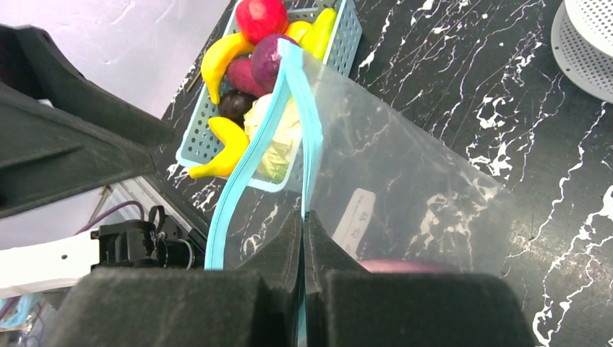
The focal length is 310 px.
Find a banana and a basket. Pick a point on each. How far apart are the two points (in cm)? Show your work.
Banana: pixel (230, 46), depth ≈ 47.3 cm
Basket: pixel (201, 146), depth ≈ 50.4 cm
Gap in the image plane ≈ 15.8 cm
Depth gap = 50.4 − 47.3 = 3.1 cm
Distance = √(gap in the image plane² + depth gap²) = √(15.8² + 3.1²) = 16.1 cm
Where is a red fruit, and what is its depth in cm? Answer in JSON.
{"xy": [262, 21], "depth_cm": 44.5}
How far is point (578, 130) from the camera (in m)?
0.318
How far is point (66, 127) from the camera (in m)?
0.153
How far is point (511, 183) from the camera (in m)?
0.334
